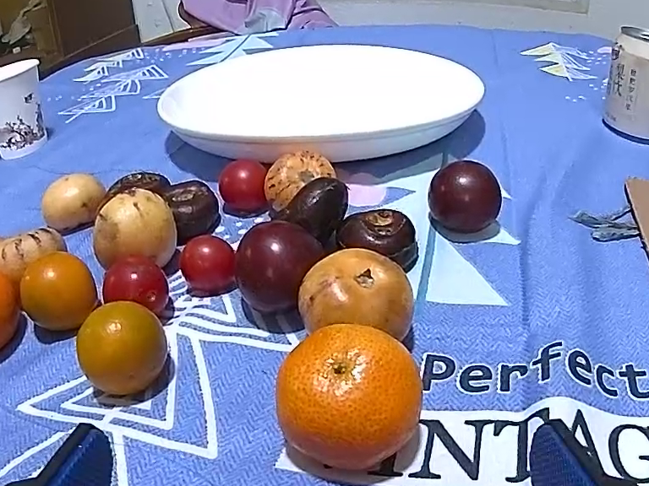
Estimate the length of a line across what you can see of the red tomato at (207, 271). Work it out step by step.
Real span ≈ 2.8 cm
Edges: (207, 235), (207, 294)
Span in the image = 294 − 235 = 59 px
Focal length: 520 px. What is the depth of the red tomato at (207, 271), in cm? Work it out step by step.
Depth = focal length × real span / span in the image = 520 × 2.8 / 59 = 24.7 cm
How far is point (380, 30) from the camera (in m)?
0.656
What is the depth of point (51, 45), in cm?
115.5
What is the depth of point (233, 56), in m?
0.620
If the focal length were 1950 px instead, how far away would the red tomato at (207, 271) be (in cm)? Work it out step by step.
Depth = focal length × real span / span in the image = 1950 × 2.8 / 59 = 92.5 cm
